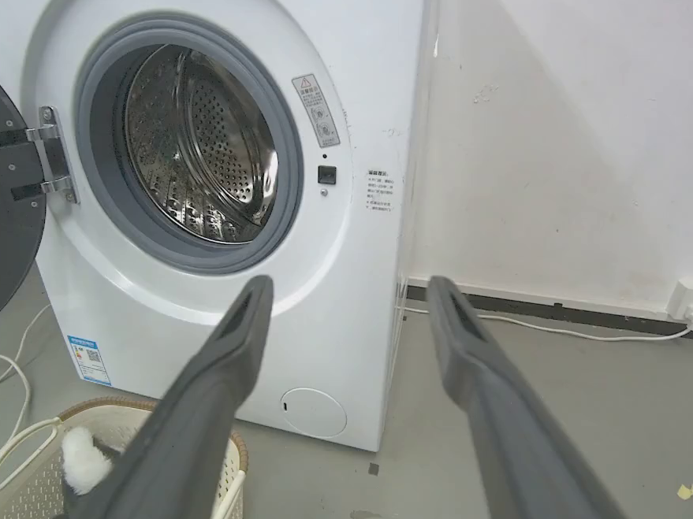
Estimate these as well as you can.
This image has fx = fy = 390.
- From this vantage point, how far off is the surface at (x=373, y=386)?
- 570 millimetres
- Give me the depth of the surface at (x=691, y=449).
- 683 millimetres
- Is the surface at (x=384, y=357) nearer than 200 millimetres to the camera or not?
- no
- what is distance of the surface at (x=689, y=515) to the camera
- 574 millimetres
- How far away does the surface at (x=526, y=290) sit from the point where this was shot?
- 1026 millimetres
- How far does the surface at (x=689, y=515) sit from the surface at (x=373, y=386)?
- 541 millimetres
